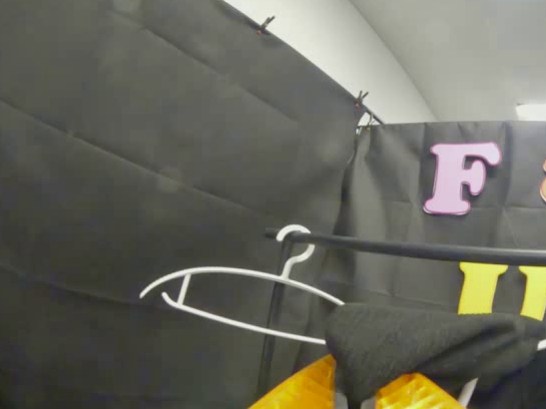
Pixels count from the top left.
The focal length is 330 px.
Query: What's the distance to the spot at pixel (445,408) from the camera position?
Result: 0.2 feet
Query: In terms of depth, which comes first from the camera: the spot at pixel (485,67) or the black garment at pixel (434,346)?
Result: the black garment at pixel (434,346)
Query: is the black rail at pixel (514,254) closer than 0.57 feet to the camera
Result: no
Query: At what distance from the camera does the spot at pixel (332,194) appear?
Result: 4.3 feet
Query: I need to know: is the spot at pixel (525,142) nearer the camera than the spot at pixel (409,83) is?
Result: yes
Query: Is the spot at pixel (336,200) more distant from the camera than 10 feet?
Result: no
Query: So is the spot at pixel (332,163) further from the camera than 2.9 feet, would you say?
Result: yes
